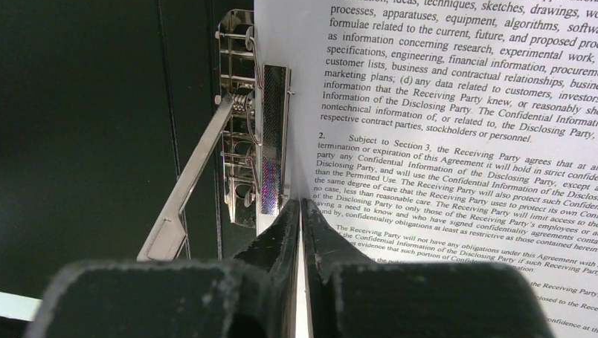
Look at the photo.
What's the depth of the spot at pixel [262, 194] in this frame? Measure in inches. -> 5.8 inches
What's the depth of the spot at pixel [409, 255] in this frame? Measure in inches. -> 6.2 inches
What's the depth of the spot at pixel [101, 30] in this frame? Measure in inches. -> 5.1 inches
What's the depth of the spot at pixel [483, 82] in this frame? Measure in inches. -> 4.6 inches
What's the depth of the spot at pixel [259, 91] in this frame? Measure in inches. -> 4.9 inches
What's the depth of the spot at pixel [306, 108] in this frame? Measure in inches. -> 5.0 inches
